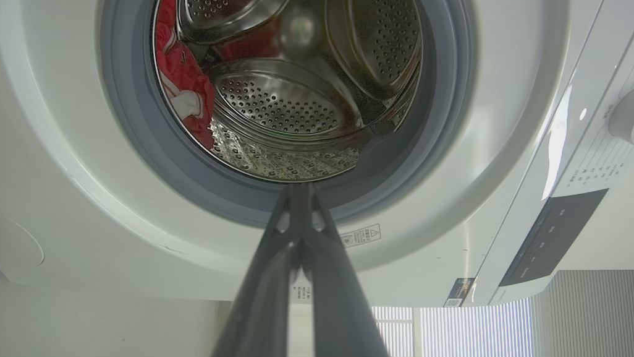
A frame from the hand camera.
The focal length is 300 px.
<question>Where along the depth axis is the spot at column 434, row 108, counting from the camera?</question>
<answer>29.4 centimetres</answer>
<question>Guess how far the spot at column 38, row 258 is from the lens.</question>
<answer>40.9 centimetres</answer>
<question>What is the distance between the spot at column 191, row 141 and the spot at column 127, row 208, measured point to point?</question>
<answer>11.5 centimetres</answer>
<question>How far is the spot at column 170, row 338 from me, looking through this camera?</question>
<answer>107.0 centimetres</answer>
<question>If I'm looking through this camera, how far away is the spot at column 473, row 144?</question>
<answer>31.5 centimetres</answer>
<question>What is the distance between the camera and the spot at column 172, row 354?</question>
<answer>108.2 centimetres</answer>
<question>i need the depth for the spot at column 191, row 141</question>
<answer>40.3 centimetres</answer>
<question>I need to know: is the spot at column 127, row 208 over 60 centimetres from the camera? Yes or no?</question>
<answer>no</answer>
